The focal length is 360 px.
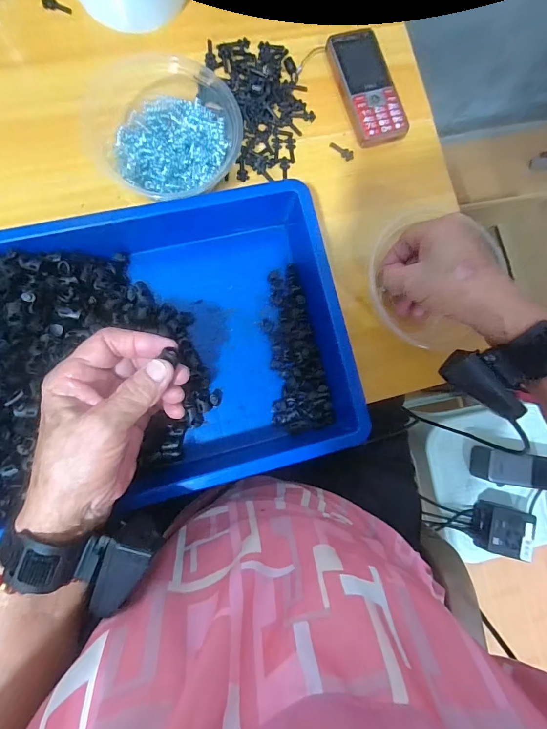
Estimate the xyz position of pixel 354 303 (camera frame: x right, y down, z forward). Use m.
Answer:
(0.087, -0.065, 0.389)

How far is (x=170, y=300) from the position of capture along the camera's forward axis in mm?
362

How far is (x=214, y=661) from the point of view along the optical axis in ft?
0.633

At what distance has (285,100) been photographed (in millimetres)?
401

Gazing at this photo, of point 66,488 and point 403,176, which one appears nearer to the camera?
point 66,488

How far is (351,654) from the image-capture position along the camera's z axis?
0.190 meters

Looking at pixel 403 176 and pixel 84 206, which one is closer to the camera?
pixel 84 206

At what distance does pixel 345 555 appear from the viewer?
0.868 feet

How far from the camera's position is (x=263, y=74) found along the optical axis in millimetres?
401

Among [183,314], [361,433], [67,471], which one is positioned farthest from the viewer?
[183,314]

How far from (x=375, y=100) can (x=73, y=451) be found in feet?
1.480

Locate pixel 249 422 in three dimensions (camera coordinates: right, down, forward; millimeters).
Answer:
(-24, 59, 367)

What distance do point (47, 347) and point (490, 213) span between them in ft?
3.148

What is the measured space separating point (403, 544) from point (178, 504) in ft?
0.828

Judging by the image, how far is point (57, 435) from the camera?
0.222 m

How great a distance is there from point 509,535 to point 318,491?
15.67 inches

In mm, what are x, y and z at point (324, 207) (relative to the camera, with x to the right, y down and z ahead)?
(55, -173, 398)

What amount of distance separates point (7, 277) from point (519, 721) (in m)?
0.431

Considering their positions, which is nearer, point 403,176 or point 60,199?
point 60,199

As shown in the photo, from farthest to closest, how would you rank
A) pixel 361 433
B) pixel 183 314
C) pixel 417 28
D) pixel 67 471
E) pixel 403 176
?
pixel 417 28
pixel 403 176
pixel 183 314
pixel 361 433
pixel 67 471

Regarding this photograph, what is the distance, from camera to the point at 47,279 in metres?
0.314

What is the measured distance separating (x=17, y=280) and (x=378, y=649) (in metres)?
0.365

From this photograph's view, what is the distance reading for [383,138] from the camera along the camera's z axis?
0.402m
